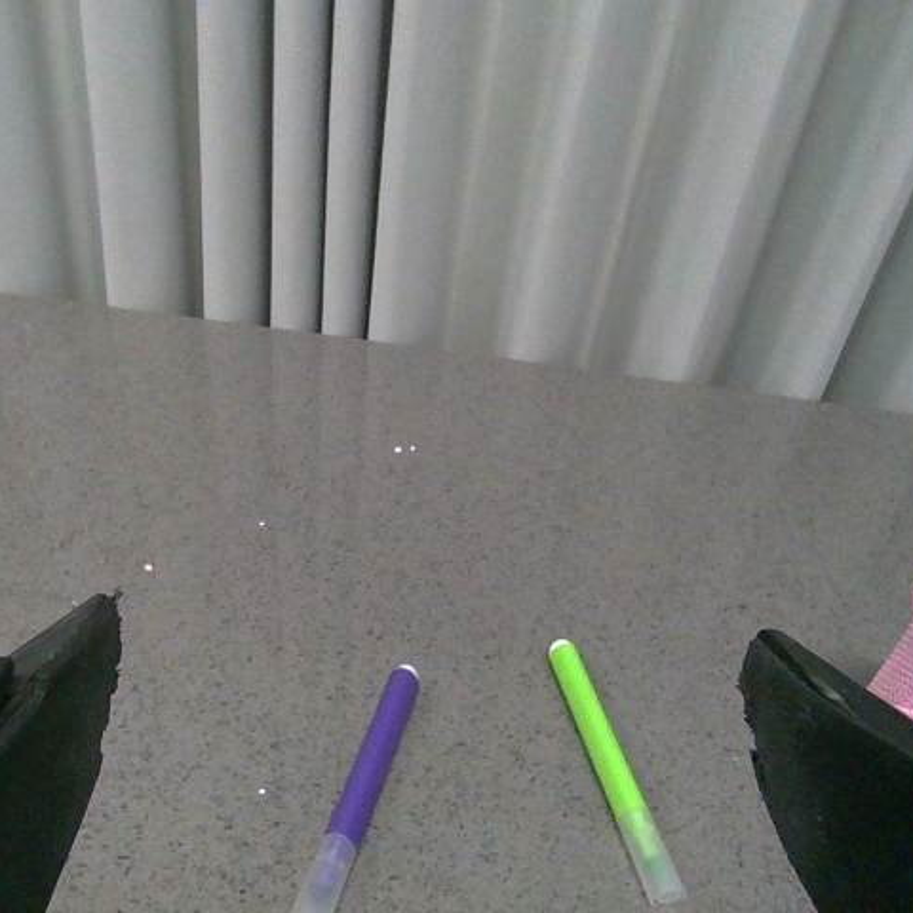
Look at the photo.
Prompt: Relative to my fingertips, how far to the side is the purple pen at (366, 784)?
Response: 0.6 centimeters left.

